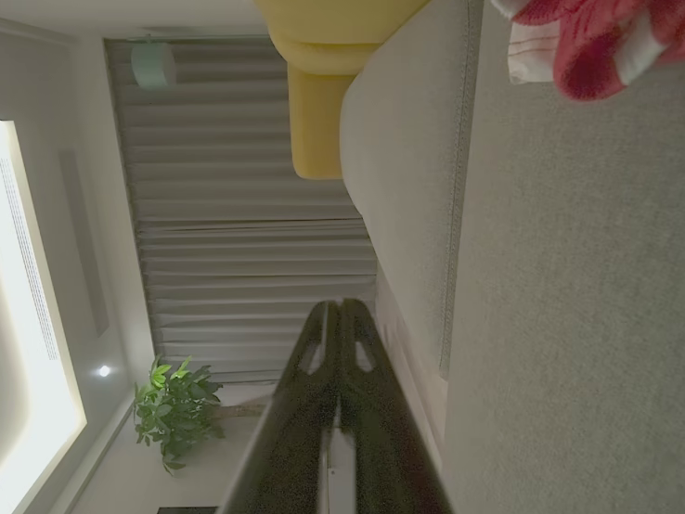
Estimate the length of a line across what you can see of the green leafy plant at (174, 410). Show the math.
True span ≈ 70.3 cm
Opposite edges: (138, 438), (213, 381)
Span in pixels = √((213 - 138)² + (438 - 381)²) = 94 px
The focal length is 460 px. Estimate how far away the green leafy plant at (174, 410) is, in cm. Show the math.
Depth = focal length · true span / span in pixels = 460 · 70.3 / 94 = 344.0 cm
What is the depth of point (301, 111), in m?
2.73
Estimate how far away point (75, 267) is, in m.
3.46
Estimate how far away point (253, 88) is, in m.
3.46
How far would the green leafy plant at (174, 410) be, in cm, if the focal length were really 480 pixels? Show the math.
Depth = focal length · true span / span in pixels = 480 · 70.3 / 94 = 359.0 cm
